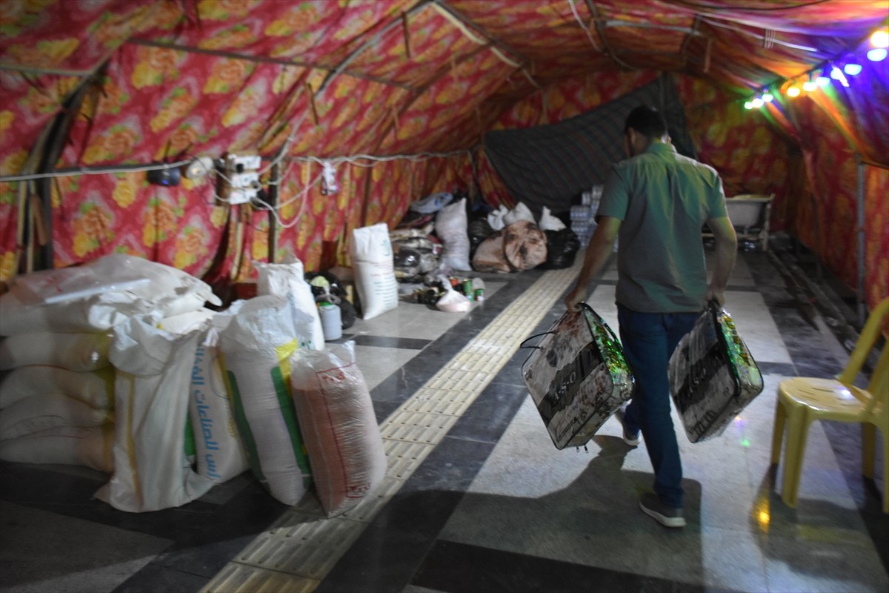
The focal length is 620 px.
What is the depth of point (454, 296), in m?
5.109
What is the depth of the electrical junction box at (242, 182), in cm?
439.8
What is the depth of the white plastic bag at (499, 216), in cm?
761.3
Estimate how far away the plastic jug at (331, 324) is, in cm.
432.0
